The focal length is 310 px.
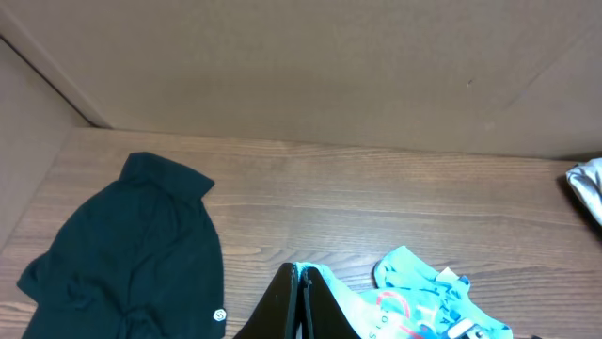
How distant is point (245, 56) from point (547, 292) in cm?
68.0

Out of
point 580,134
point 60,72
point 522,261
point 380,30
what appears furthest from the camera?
point 580,134

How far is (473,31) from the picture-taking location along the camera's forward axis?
0.421 metres

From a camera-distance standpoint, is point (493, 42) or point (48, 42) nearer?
point (493, 42)

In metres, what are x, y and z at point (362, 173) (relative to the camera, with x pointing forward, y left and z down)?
(0.674, -0.133, 0.008)

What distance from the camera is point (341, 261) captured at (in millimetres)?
571

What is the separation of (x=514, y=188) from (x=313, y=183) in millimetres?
446

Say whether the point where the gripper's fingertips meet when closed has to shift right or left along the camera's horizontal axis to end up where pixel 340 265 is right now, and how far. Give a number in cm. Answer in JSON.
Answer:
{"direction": "right", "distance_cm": 7.1}

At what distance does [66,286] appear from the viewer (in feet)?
1.648

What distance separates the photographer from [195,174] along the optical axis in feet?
2.119

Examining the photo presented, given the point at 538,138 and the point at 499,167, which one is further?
the point at 499,167

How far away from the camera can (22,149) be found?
578 millimetres

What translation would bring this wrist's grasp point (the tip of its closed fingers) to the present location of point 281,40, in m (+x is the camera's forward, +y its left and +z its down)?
(0.359, 0.029, -0.226)

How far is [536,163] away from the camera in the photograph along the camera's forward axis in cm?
70.9

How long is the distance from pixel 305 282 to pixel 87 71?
0.628m

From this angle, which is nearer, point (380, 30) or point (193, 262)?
point (380, 30)

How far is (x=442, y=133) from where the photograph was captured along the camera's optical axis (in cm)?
64.4

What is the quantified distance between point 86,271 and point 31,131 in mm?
308

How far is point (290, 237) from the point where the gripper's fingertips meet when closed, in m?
0.505

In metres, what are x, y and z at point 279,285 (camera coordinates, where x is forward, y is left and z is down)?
(0.077, 0.006, 0.029)

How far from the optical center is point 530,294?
553mm

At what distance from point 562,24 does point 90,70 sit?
73.3 centimetres

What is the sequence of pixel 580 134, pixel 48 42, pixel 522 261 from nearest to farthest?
pixel 48 42
pixel 522 261
pixel 580 134

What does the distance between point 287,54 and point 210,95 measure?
18.6 centimetres

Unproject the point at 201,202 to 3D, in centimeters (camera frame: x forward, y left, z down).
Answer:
(61.7, 20.3, 6.6)

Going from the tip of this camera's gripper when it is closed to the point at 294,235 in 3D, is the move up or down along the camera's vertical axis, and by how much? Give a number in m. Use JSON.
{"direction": "down", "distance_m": 0.093}

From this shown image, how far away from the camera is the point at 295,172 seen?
0.668 metres
